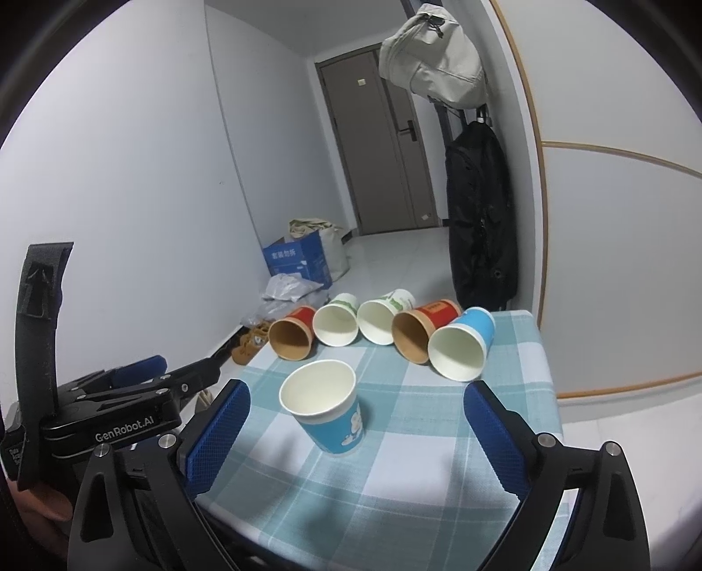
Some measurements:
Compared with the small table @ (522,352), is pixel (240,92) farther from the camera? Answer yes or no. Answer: yes
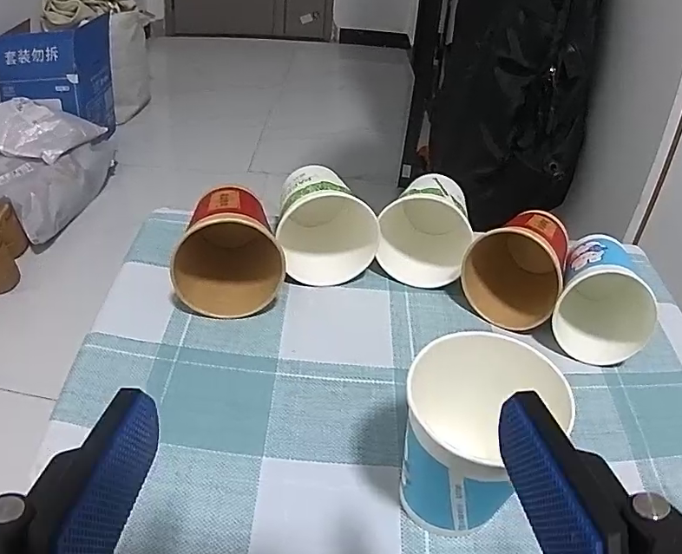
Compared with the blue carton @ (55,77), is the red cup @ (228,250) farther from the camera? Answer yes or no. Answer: no
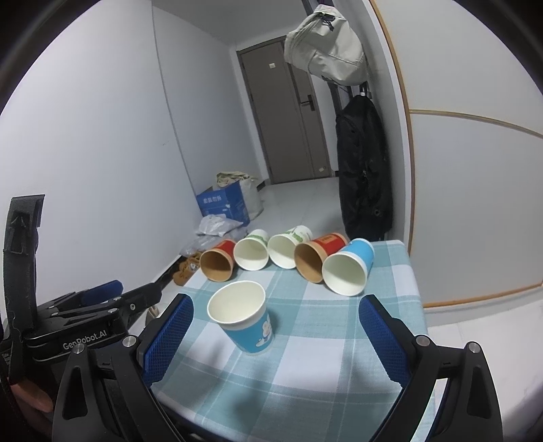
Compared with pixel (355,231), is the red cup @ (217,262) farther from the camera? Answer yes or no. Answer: no
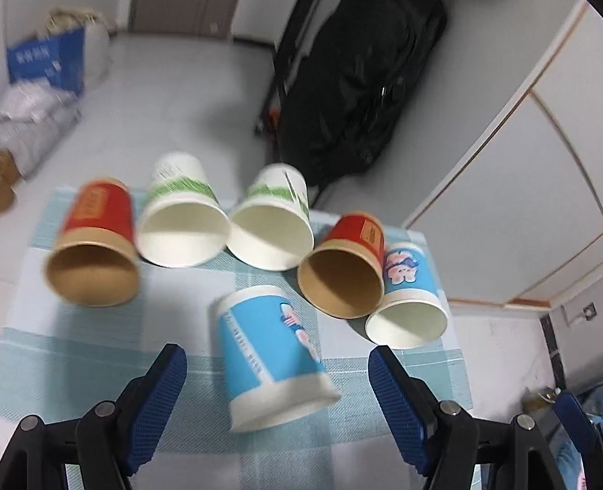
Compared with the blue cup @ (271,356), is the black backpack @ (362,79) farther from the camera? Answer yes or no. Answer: yes
